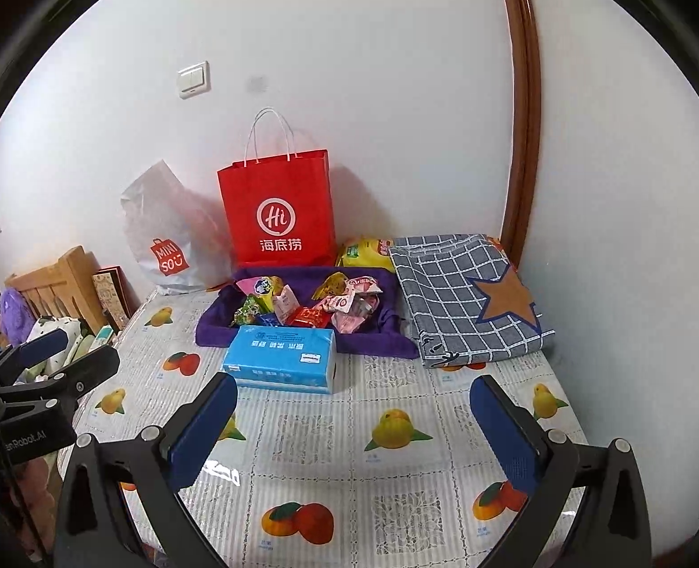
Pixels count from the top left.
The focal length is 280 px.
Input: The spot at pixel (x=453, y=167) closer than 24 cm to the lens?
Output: no
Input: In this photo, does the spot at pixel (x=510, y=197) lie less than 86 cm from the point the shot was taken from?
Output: yes
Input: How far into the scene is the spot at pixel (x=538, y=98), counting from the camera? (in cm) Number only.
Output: 41.5
